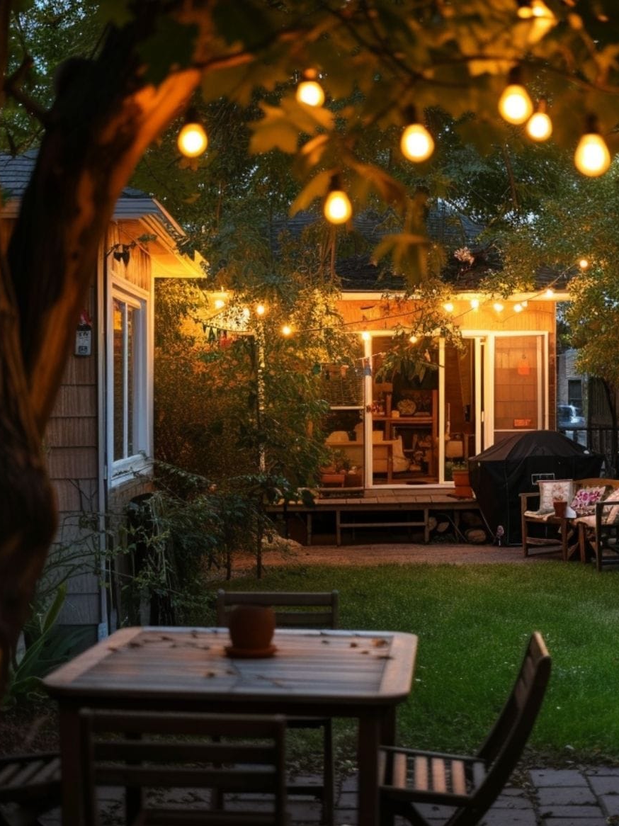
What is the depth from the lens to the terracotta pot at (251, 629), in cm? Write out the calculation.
Opposite edges: (251, 605), (251, 652)
True size across the line of sight ≈ 16.9 cm
Apparent size = 652 − 605 = 47 px
Focal length ≈ 1330 px
Distance from the camera = focal length × true size / apparent size = 1330 × 16.9 / 47 = 478.2 cm
